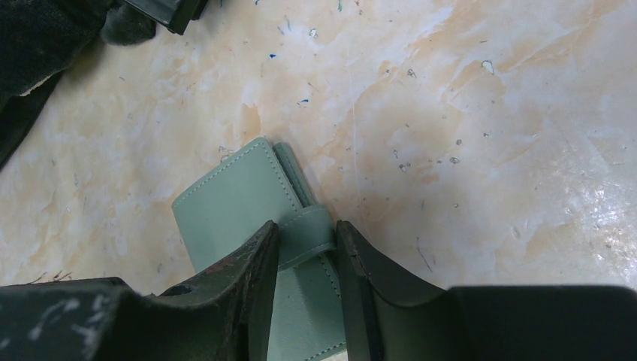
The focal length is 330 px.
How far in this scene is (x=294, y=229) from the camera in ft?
0.49

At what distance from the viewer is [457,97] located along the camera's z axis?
13.4 cm

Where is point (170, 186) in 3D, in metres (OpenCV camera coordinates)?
(-0.095, 0.003, 0.207)

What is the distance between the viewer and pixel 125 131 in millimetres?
231

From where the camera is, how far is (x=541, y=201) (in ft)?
0.39

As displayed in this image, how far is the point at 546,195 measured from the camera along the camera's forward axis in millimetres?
119

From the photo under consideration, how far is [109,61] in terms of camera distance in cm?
24.4

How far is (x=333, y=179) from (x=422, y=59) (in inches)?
2.62

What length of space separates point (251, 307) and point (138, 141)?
188mm

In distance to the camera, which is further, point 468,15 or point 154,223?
point 154,223

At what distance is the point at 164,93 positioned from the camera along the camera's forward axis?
214 mm

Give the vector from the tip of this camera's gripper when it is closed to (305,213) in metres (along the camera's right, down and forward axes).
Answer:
(-0.002, -0.006, -0.001)

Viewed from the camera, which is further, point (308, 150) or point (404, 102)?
point (308, 150)

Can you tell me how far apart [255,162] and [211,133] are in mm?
48

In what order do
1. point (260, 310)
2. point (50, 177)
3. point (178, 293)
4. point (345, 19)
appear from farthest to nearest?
point (50, 177) → point (345, 19) → point (260, 310) → point (178, 293)

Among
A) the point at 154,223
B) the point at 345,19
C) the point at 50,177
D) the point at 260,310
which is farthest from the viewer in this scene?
the point at 50,177

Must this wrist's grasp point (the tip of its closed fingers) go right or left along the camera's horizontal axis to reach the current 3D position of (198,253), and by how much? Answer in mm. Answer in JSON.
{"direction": "left", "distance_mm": 61}

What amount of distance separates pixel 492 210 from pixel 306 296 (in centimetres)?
8.8

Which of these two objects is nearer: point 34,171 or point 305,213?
point 305,213

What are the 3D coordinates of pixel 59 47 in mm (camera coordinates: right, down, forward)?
(-175, -91, 217)

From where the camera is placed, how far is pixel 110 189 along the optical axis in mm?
236

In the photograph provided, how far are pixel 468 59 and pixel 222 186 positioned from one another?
0.424 feet

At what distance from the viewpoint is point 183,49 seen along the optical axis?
208 millimetres

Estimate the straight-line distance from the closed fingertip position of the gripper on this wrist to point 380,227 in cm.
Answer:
3.2

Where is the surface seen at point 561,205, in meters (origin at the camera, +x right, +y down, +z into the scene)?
(0.088, 0.008, 0.117)

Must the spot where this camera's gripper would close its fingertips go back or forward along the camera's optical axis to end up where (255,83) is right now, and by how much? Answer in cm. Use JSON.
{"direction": "forward", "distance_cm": 3.2}

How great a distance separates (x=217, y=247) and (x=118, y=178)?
11.6cm
